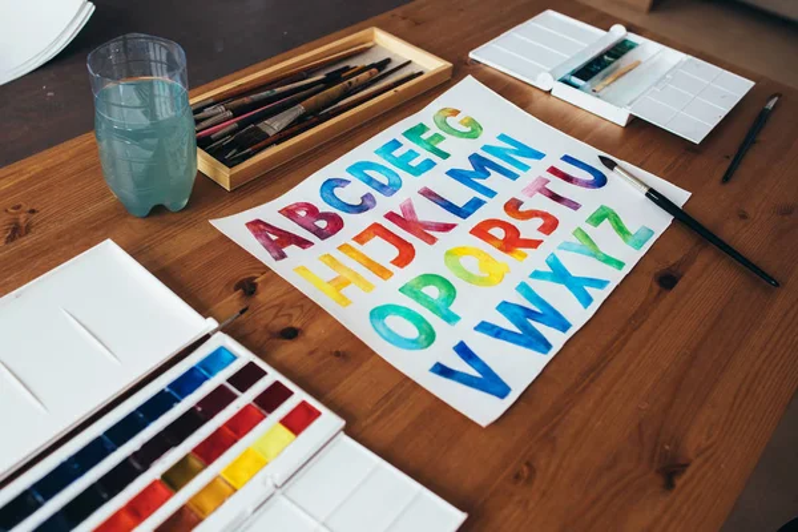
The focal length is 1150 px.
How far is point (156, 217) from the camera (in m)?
0.766
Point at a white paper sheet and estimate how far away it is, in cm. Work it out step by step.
Location: (455, 249)
Endpoints: (220, 229), (666, 225)
Apparent size = sqrt((666 - 220)^2 + (229 - 225)^2) = 446 px
Actual size ≈ 30.0 cm
Depth = focal length * actual size / apparent size = 1150 * 30.0 / 446 = 77.4 cm
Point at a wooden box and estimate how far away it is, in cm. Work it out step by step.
Location: (339, 121)
Endpoints: (201, 169), (432, 55)
Apparent size = sqrt((432 - 201)^2 + (169 - 55)^2) = 258 px
Actual size ≈ 19.2 cm
Depth = focal length * actual size / apparent size = 1150 * 19.2 / 258 = 85.6 cm
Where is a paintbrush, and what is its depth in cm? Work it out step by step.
Location: (321, 117)
Endpoints: (225, 162), (422, 72)
Apparent size = sqrt((422 - 225)^2 + (162 - 72)^2) = 217 px
Actual size ≈ 16.2 cm
Depth = focal length * actual size / apparent size = 1150 * 16.2 / 217 = 85.9 cm
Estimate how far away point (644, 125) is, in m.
0.910
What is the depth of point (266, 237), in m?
0.761
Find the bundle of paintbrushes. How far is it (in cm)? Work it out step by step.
Location: (290, 104)
Endpoints: (197, 138), (410, 61)
Apparent size = sqrt((410 - 197)^2 + (138 - 61)^2) = 226 px
Actual size ≈ 16.6 cm
Depth = focal length * actual size / apparent size = 1150 * 16.6 / 226 = 84.5 cm
